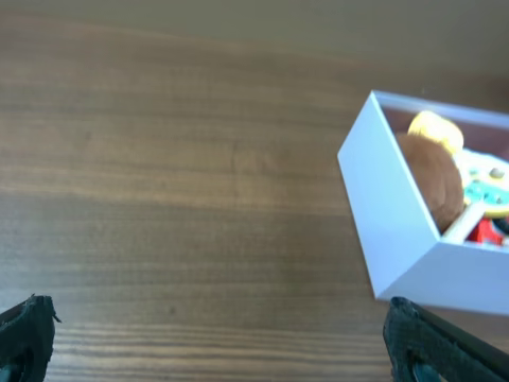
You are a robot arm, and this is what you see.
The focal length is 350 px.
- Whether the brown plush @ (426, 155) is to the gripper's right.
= yes
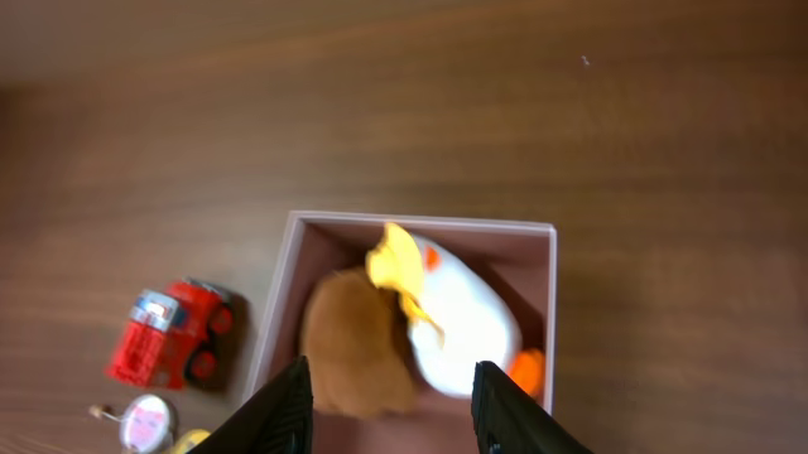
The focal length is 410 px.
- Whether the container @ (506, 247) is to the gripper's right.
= yes
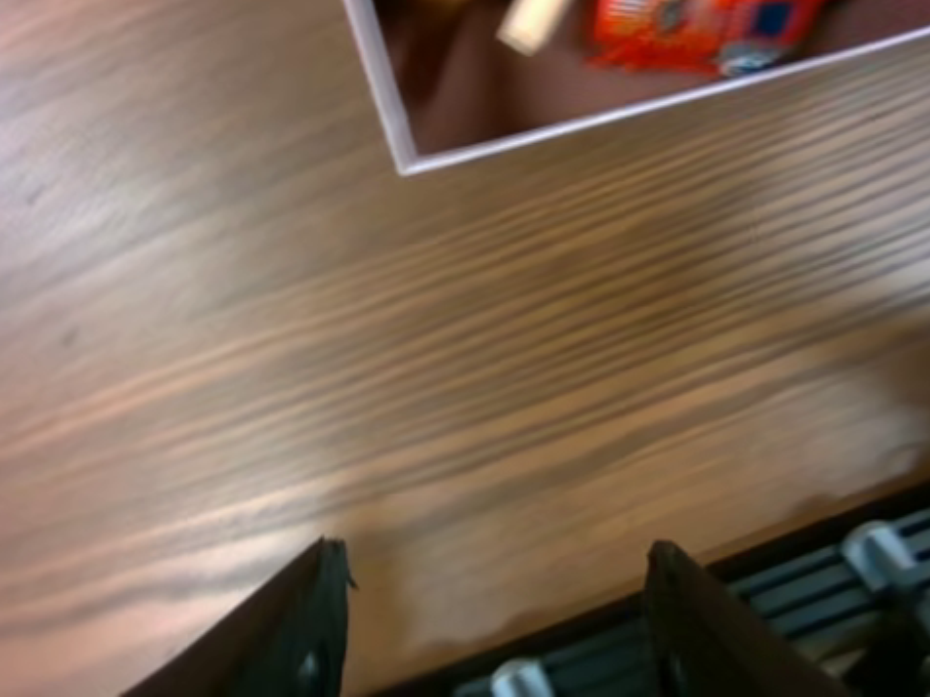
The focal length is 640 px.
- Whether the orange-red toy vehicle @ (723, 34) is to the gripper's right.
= yes
